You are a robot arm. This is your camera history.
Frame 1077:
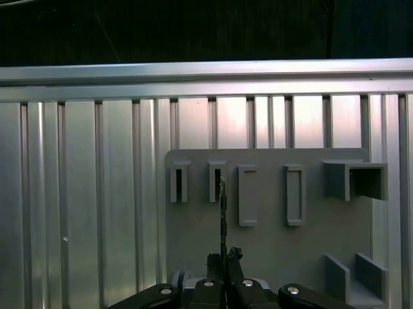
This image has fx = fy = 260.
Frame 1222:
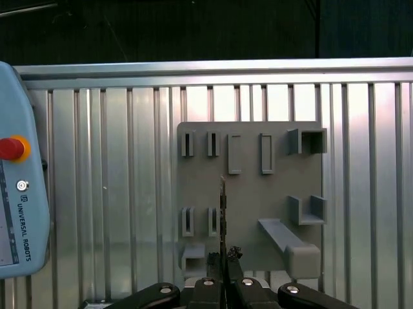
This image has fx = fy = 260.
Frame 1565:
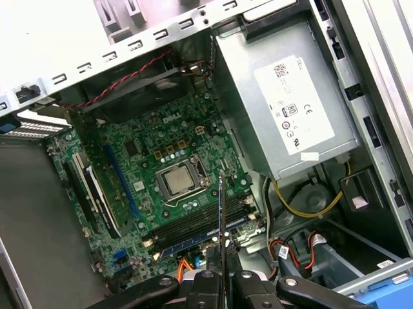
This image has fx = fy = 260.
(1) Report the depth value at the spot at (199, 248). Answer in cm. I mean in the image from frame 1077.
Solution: Close to 26.0 centimeters.
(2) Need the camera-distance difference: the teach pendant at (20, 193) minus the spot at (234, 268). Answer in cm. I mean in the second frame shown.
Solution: 20.7 centimeters more distance.
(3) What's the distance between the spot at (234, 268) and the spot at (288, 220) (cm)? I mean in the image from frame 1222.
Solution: roughly 26.2 centimeters
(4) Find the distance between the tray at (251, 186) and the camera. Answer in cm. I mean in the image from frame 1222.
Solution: It's about 37.0 centimeters away.
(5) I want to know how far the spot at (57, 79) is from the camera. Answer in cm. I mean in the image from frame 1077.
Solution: I'd estimate 26.3 centimeters.
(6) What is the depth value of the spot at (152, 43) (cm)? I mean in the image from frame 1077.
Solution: Depth: 104.3 centimeters.
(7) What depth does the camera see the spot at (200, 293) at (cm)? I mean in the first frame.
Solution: Looks like 10.0 centimeters.
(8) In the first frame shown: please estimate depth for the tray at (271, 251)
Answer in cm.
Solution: Its depth is about 25.9 centimeters.
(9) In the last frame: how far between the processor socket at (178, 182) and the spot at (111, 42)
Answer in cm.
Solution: 20.5 centimeters or so.
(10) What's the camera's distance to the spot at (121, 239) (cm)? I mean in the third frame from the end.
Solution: The depth is 26.5 centimeters.
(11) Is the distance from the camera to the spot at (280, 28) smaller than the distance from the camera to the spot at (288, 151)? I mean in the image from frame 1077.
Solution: No
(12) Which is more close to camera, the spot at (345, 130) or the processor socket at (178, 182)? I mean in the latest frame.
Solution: I'd say the spot at (345, 130).
